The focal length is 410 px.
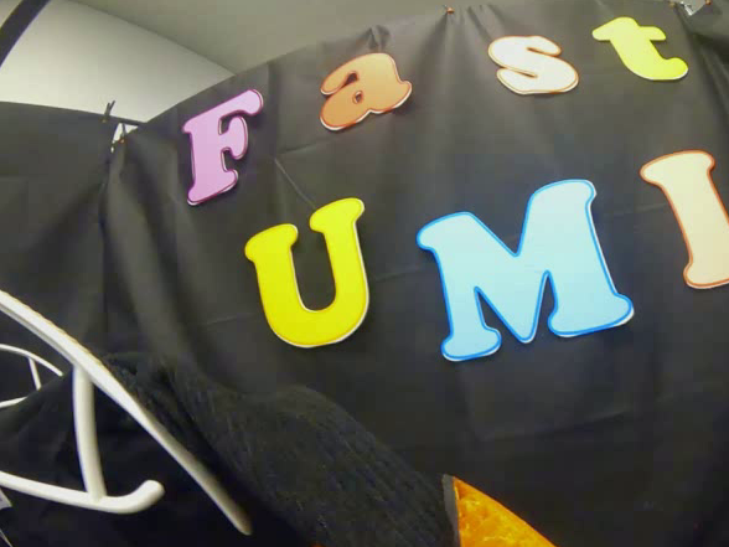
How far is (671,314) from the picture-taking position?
50.1 cm

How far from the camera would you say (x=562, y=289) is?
1.929ft

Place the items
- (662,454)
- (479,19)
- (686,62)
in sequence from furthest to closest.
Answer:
(479,19), (686,62), (662,454)

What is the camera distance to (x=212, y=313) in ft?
2.802

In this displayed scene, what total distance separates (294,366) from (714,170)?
0.932 m

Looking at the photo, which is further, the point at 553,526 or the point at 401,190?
the point at 401,190

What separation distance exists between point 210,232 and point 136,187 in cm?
38.3

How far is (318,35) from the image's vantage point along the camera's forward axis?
2.243 m

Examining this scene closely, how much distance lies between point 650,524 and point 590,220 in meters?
0.649

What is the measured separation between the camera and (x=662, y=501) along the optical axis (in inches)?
17.04

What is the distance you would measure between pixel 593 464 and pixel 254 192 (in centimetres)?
93.9

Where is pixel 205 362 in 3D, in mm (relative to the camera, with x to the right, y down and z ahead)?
(-368, 216, 829)

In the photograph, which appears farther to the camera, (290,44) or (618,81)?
(290,44)

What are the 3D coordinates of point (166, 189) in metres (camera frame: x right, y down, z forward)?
(-0.566, -0.277, 1.004)

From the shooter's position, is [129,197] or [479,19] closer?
[479,19]

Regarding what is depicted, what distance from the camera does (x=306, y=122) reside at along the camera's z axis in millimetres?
902

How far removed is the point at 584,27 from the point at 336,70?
644mm

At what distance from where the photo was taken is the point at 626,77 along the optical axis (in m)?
0.621

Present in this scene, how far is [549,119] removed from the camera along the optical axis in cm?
67.1

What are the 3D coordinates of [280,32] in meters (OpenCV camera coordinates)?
(-0.646, -1.821, 2.154)

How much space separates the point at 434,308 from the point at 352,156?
1.351 feet

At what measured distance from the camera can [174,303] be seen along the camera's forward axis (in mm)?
891

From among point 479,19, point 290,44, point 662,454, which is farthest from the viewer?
point 290,44
